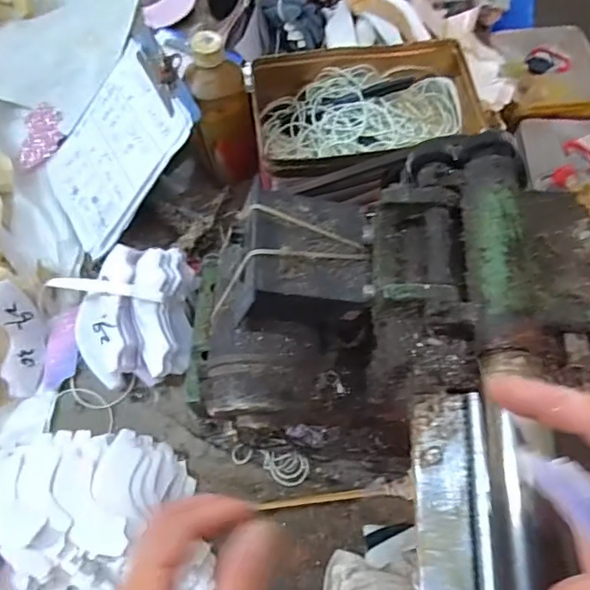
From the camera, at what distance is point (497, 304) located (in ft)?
0.963

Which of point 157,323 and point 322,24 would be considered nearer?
point 157,323

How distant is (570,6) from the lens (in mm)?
1573

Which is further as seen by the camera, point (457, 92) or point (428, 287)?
point (457, 92)

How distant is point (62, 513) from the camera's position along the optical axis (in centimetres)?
43.9

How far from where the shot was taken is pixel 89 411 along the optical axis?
20.49 inches

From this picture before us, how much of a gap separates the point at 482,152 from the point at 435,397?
0.540 feet

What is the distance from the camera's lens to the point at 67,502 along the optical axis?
446 millimetres

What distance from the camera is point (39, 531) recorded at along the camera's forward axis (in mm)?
428

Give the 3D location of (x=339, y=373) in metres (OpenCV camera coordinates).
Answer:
(0.041, 0.073, 0.470)

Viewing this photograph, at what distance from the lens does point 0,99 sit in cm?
66.6

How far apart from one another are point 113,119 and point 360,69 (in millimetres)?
278

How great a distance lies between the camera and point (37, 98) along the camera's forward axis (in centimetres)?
67.7

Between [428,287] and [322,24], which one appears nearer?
[428,287]

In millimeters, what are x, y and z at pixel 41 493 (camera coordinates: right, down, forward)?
(-226, 177, 452)

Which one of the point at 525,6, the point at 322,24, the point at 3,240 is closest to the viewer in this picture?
the point at 3,240

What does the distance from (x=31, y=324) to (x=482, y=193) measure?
455 mm

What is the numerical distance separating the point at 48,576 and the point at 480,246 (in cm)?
43.6

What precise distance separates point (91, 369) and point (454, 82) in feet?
1.612

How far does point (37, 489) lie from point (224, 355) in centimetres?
22.9

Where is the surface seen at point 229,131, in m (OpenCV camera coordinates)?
(-0.071, -0.176, 0.547)

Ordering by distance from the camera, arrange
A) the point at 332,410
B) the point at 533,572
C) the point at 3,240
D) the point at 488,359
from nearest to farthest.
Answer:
the point at 533,572 → the point at 488,359 → the point at 332,410 → the point at 3,240

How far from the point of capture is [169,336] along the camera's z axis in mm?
493
